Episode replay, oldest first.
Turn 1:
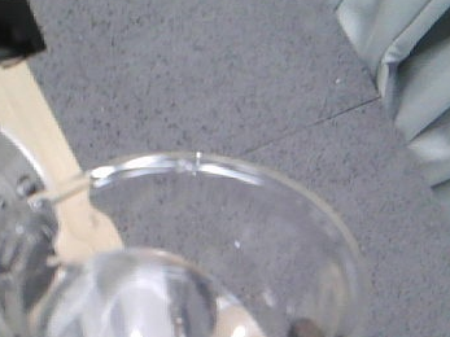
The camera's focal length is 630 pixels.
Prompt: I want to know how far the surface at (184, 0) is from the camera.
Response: around 42.3 centimeters

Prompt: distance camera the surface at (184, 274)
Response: around 10.6 centimeters

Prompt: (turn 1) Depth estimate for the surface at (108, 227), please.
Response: around 10.3 centimeters

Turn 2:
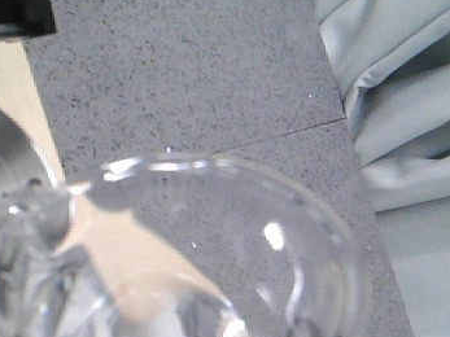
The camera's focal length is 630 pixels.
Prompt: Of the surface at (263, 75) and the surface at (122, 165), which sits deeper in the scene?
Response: the surface at (263, 75)

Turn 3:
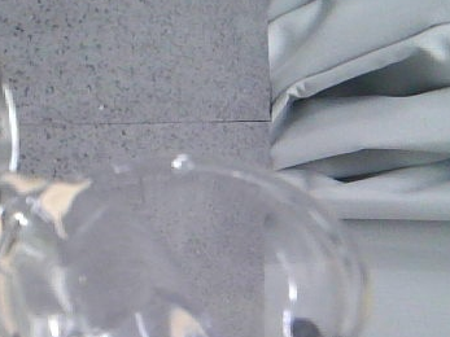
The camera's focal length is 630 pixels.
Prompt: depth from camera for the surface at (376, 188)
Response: around 51.4 centimeters

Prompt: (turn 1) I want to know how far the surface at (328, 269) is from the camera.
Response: around 9.8 centimeters

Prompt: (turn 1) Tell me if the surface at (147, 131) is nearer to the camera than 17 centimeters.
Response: no

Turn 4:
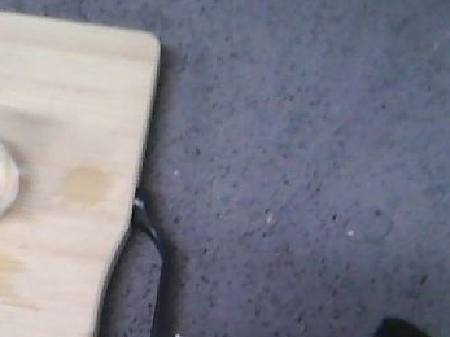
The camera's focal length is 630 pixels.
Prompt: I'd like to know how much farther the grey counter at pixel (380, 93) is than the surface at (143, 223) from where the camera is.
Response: around 4.5 centimeters

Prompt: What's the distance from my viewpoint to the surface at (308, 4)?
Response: around 34.4 centimeters

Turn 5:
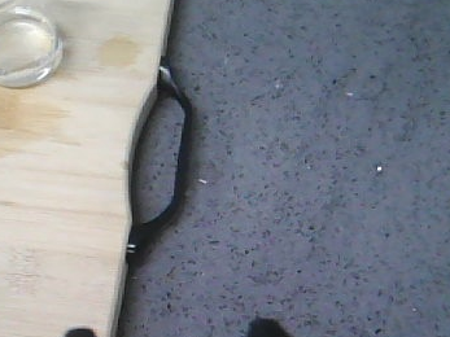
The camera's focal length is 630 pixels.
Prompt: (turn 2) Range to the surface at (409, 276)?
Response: around 57.8 centimeters

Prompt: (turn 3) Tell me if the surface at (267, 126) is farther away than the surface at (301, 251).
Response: yes

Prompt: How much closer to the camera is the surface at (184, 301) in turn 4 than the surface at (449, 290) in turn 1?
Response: 21.4 centimeters

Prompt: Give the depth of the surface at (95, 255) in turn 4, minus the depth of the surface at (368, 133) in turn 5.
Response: -6.8 centimeters

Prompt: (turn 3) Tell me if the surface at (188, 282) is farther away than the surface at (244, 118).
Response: no

